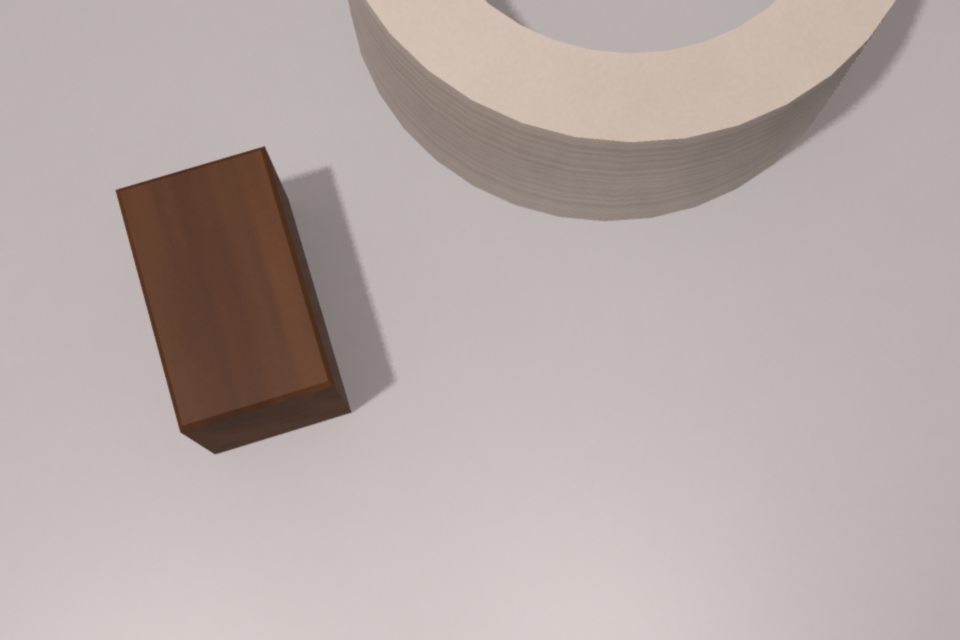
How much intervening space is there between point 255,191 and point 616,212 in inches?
2.90

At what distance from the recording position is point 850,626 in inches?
10.51

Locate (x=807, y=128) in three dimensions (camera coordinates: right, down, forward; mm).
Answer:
(67, -39, 283)

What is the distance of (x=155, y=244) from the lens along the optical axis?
0.247 m

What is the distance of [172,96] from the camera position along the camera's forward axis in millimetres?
290

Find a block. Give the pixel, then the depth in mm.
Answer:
[232, 302], 245 mm

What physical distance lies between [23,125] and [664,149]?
5.33 inches

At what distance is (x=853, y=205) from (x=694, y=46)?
0.209 feet

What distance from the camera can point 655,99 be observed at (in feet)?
0.783

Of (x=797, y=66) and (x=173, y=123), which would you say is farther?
(x=173, y=123)

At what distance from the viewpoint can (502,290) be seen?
281 millimetres

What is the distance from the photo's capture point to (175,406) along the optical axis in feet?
0.792

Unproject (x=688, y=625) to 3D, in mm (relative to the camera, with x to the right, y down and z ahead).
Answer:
(40, 59, 267)

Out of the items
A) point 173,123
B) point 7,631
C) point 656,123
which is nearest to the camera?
point 656,123

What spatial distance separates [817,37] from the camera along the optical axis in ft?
0.791

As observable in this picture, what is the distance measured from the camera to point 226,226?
248 mm

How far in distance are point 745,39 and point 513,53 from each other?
4.0 centimetres

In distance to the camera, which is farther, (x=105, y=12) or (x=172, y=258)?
(x=105, y=12)
